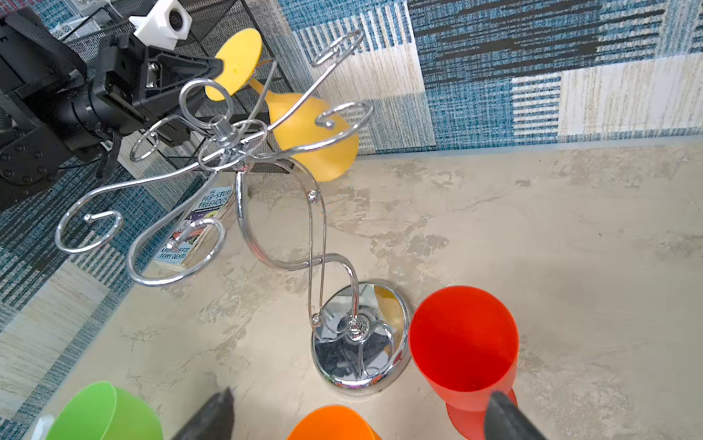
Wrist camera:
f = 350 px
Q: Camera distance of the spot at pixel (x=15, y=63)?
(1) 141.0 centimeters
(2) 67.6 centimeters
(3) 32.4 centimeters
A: 3
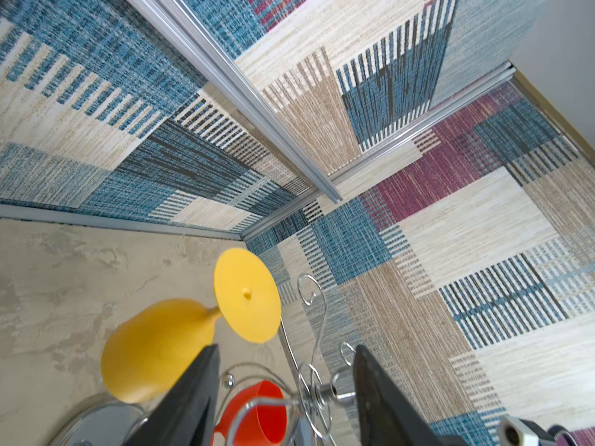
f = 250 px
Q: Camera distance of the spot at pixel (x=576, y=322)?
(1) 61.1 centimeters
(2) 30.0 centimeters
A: 1
